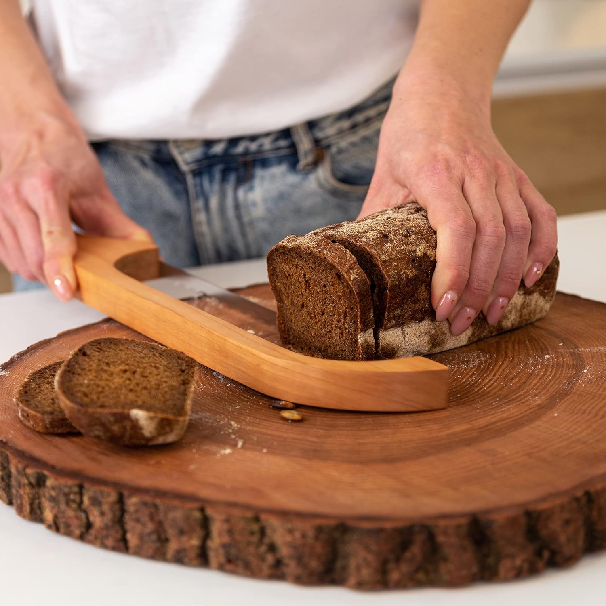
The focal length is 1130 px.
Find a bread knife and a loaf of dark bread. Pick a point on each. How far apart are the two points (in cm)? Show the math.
Bread knife: pixel (237, 344), depth: about 76.9 cm
Loaf of dark bread: pixel (388, 288), depth: about 78.9 cm
Difference in the image plane: about 11.1 cm
Depth difference = 78.9 - 76.9 = 2.0 cm
Straight-line distance = sqrt(difference in the image plane^2 + depth difference^2) = sqrt(11.1^2 + 2.0^2) = 11.3 cm
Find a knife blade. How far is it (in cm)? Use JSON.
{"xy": [207, 289], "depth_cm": 93.8}
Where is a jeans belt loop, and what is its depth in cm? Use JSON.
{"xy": [305, 146], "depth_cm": 106.0}
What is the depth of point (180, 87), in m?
1.02
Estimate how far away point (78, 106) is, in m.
1.06
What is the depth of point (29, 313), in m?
0.98
